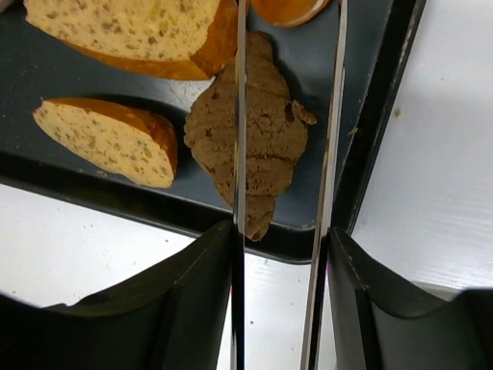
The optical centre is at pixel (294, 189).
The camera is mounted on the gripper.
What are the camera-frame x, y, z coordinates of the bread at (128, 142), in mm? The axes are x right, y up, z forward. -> (-106, 30, 240)
